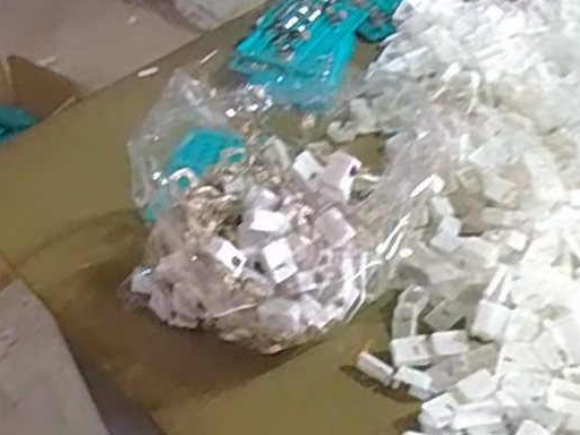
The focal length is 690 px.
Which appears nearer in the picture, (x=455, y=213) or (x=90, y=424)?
(x=455, y=213)

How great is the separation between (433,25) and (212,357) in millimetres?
447

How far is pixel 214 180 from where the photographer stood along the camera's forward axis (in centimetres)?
50.2

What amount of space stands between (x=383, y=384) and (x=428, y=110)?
1.013ft

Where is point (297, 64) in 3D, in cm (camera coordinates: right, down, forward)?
(0.7, -15.9, 71.5)

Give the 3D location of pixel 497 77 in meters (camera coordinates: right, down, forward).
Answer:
(0.206, -0.139, 0.695)

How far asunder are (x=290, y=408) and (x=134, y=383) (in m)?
0.12

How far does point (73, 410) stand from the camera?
123.3 centimetres

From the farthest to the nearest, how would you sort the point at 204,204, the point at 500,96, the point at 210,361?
the point at 500,96, the point at 210,361, the point at 204,204

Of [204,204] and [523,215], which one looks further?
[523,215]

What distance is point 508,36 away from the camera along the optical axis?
737 millimetres

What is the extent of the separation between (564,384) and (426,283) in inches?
4.97

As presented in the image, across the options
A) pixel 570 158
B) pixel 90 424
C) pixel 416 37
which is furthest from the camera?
pixel 90 424

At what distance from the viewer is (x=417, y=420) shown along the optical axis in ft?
1.61

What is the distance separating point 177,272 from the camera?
0.50 metres

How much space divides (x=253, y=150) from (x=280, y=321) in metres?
0.13

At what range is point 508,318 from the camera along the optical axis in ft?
1.65

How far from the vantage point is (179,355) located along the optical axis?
1.755 feet

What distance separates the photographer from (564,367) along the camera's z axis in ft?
1.59

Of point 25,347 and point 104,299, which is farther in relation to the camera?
point 25,347

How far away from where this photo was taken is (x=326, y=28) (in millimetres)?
744

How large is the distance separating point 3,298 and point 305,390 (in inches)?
42.74

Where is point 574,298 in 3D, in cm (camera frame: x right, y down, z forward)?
(20.5, 5.8, 50.8)
